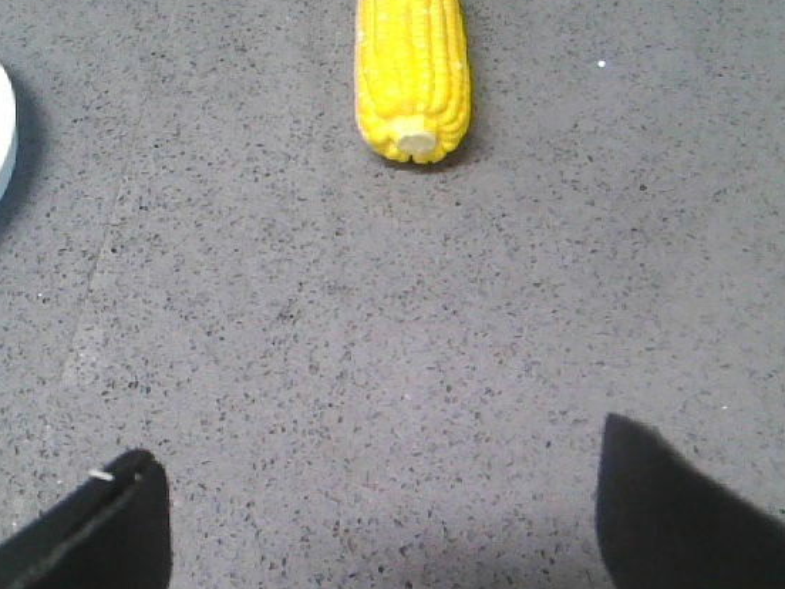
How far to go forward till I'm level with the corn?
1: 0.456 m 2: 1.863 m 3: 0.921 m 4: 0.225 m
4: 0.225 m
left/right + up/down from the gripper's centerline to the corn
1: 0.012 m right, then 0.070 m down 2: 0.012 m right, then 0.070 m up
2: 0.012 m right, then 0.070 m up
